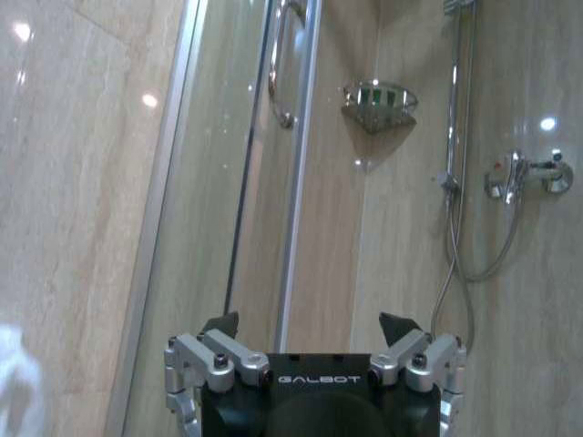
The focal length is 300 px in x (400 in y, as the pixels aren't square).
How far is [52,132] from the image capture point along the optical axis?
0.60 meters

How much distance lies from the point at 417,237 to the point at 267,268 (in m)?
0.56

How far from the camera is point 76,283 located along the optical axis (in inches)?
24.33

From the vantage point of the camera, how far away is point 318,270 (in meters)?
1.10

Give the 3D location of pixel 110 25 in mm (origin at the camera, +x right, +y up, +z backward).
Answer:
(-415, 331, -670)

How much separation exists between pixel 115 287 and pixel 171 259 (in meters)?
0.13

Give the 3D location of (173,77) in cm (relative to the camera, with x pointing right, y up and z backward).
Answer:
(-30.5, 27.2, -75.0)

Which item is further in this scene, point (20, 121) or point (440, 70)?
point (440, 70)

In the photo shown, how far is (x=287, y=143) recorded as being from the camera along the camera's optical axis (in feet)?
1.44

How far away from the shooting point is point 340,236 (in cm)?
118.9

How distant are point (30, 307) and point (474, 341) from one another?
1111mm

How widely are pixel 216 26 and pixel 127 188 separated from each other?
409 millimetres

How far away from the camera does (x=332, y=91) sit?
1.19 meters

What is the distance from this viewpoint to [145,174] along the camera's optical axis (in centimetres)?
71.0

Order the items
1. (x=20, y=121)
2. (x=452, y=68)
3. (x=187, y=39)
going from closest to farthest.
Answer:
(x=20, y=121), (x=187, y=39), (x=452, y=68)

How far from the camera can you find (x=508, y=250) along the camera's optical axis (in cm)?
88.1

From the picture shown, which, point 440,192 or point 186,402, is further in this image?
point 440,192

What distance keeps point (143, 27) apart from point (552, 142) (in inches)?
44.77

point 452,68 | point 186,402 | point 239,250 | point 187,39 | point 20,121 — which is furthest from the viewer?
point 452,68

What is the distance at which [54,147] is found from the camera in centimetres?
59.9

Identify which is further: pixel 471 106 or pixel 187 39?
pixel 471 106

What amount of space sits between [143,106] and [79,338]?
1.352 feet

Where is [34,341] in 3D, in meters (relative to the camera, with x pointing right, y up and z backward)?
(-0.504, -0.176, -0.573)
